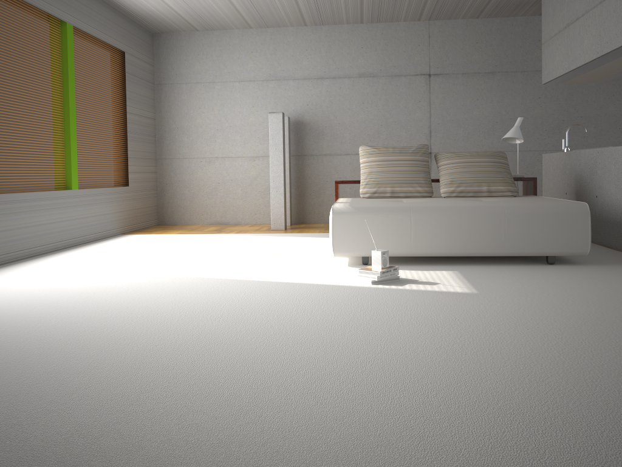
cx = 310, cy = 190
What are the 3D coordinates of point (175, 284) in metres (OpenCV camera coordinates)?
(-1.01, 0.70, 3.99)

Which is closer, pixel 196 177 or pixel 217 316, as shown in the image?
pixel 217 316

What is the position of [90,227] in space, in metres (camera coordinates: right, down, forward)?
(-2.74, 0.46, 6.68)

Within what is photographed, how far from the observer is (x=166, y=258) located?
17.3ft

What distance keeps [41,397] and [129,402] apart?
350 millimetres

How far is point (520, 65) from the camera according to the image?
825cm

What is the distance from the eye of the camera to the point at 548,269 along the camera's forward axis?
4326 mm

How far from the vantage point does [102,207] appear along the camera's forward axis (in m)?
6.99

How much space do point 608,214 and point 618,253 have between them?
0.53 metres

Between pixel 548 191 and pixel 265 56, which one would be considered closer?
pixel 548 191

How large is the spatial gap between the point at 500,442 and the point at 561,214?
3248 mm

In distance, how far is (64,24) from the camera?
20.3ft

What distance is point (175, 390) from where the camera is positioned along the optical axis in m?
2.02

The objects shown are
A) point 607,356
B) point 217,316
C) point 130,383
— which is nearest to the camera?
point 130,383

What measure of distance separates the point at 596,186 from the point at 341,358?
452 cm

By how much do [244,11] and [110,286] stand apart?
5.02 metres

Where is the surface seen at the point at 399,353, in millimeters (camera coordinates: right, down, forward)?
(392, 722, 2380)

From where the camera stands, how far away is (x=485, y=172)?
18.7 ft

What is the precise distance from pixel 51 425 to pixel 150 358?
2.11 feet

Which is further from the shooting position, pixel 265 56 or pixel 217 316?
pixel 265 56

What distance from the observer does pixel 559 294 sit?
136 inches

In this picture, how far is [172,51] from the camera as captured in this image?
876 cm

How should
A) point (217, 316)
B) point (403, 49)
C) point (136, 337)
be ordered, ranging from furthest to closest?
point (403, 49), point (217, 316), point (136, 337)
